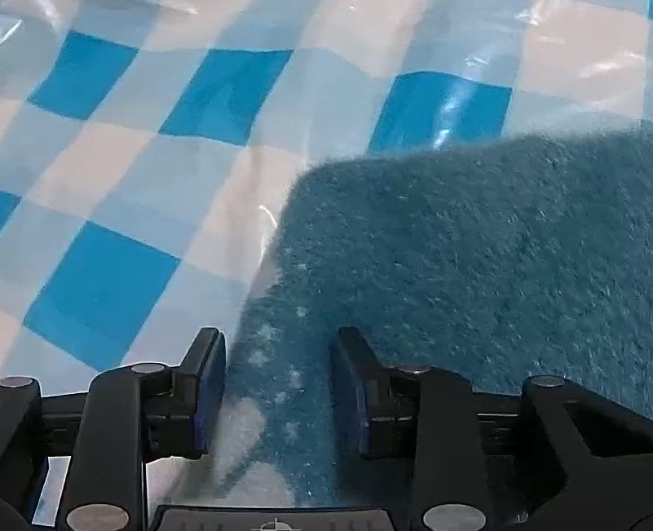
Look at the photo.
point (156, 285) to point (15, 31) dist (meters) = 0.223
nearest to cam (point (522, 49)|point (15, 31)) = point (522, 49)
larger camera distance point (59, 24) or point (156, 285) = point (59, 24)
